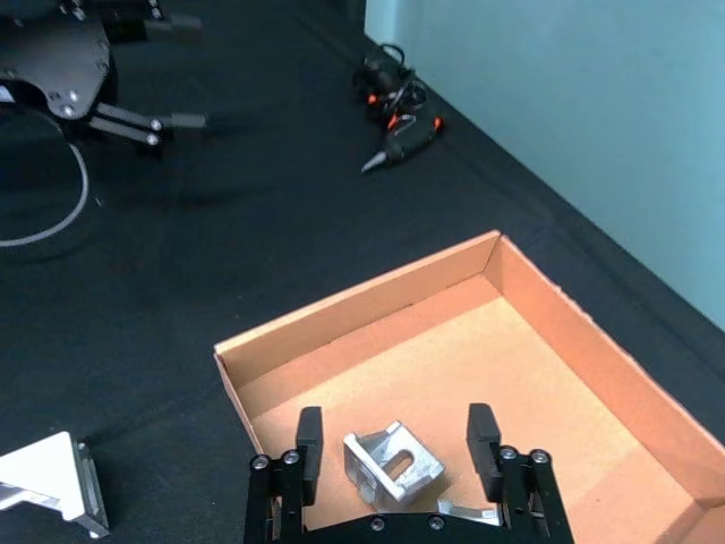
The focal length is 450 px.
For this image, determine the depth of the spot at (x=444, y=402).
Approx. 10.3 in
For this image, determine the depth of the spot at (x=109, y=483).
Approx. 8.5 in
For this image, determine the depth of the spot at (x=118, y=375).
Approx. 9.9 in
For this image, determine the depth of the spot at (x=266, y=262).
Approx. 12.5 in
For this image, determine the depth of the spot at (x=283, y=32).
Approx. 21.9 in
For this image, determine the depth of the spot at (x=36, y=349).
Approx. 10.0 in
